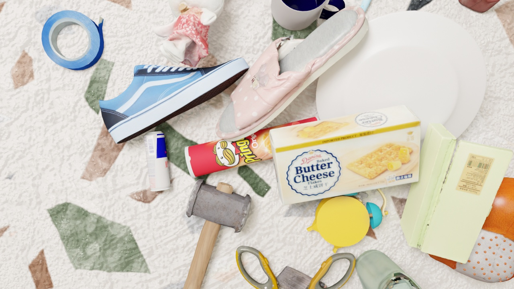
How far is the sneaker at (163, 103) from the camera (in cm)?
56.7
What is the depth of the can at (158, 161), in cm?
59.5
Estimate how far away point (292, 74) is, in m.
0.508
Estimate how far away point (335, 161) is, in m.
0.516
